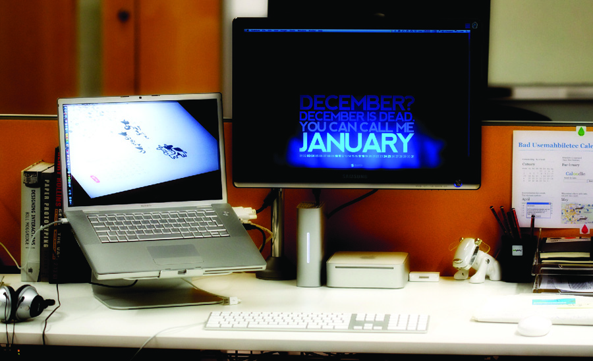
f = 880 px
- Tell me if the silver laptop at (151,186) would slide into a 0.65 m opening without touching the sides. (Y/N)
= Y
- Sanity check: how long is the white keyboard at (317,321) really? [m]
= 0.39
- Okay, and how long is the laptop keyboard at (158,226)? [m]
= 0.27
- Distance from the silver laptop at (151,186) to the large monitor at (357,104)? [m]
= 0.48
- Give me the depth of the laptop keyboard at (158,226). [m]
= 1.84
